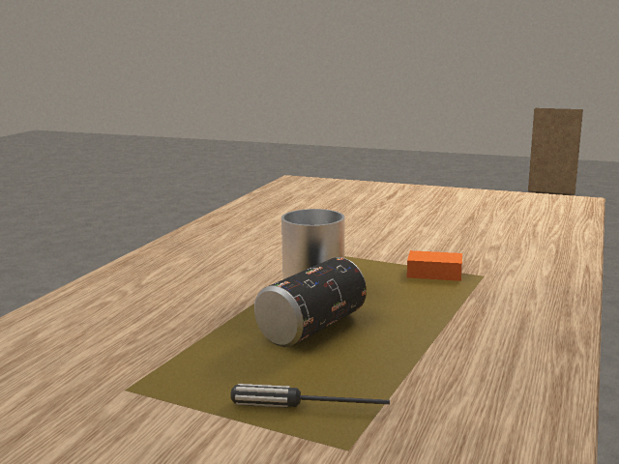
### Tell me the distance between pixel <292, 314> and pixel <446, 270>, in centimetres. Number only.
28

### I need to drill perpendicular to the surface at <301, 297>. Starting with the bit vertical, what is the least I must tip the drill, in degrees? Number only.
44

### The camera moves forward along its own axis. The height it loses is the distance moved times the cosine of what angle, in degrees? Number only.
73

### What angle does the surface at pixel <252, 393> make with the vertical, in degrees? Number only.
37

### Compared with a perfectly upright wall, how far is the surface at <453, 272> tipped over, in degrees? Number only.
0

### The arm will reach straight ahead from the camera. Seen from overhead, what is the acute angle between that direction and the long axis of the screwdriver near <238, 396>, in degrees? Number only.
82

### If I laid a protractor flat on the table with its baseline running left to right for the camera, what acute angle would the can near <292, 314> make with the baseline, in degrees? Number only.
52

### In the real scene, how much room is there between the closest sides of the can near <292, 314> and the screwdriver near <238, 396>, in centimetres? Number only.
9

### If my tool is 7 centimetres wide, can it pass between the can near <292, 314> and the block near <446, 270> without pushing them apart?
yes

